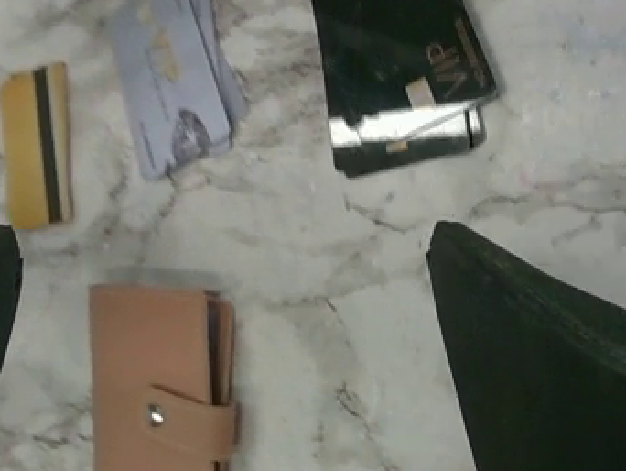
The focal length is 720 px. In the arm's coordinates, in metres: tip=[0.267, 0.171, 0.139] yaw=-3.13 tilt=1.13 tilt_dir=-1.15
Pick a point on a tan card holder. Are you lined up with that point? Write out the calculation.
Tan card holder: at (163, 341)
Going straight down, the gripper lands at: (469, 229)
Error right in the picture ≈ -0.130 m
Error up in the picture ≈ -0.047 m
Picture right, in the arm's axes = (cos(yaw), sin(yaw)) = (cos(-3.13), sin(-3.13)) = (-1.000, -0.012)
Picture up, in the arm's axes = (-sin(yaw), cos(yaw)) = (0.012, -1.000)
Move = error right × picture right + error up × picture up = -0.130 × (-1.000, -0.012) + (-0.047) × (0.012, -1.000) = (0.129, 0.049) m
Target = tip + move = (0.267, 0.171) + (0.129, 0.049) = (0.396, 0.220) m
Length of the move = √(0.129² + 0.049²) = 0.138 m
Lined up (within 0.02 m)? 0.138 ≥ 0.02, so no
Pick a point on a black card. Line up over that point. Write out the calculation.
Black card: at (407, 72)
Going straight down, the gripper lands at: (469, 229)
Error right in the picture ≈ -0.018 m
Error up in the picture ≈ 0.055 m
Picture right, in the arm's axes = (cos(yaw), sin(yaw)) = (cos(-3.13), sin(-3.13)) = (-1.000, -0.012)
Picture up, in the arm's axes = (-sin(yaw), cos(yaw)) = (0.012, -1.000)
Move = error right × picture right + error up × picture up = -0.018 × (-1.000, -0.012) + 0.055 × (0.012, -1.000) = (0.019, -0.055) m
Target = tip + move = (0.267, 0.171) + (0.019, -0.055) = (0.286, 0.116) m
Length of the move = √(0.019² + (-0.055)²) = 0.058 m
Already lined up (within 0.02 m)? 0.058 ≥ 0.02, so no
